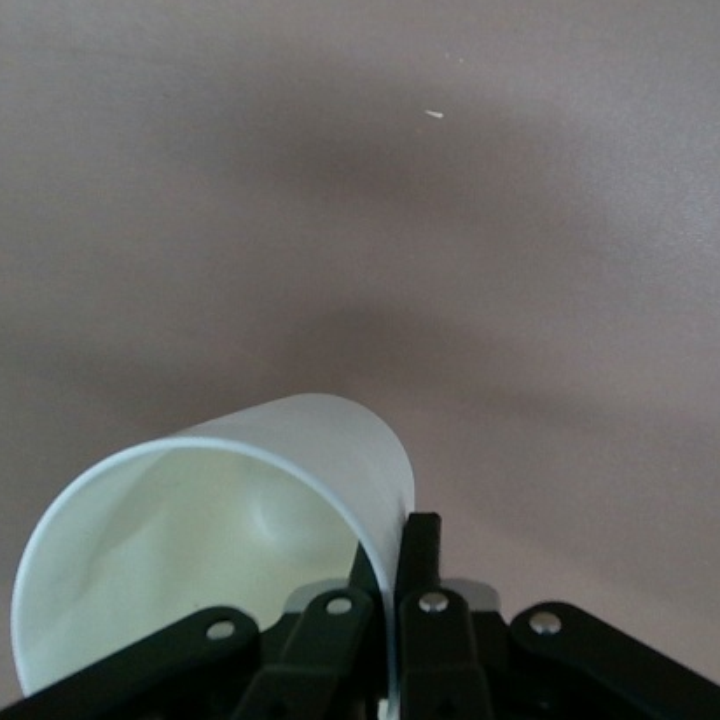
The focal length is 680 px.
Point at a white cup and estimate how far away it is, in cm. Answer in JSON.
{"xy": [245, 509], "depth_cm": 21.5}
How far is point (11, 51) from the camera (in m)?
0.26
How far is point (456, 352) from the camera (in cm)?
26.0
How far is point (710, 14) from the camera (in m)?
0.23
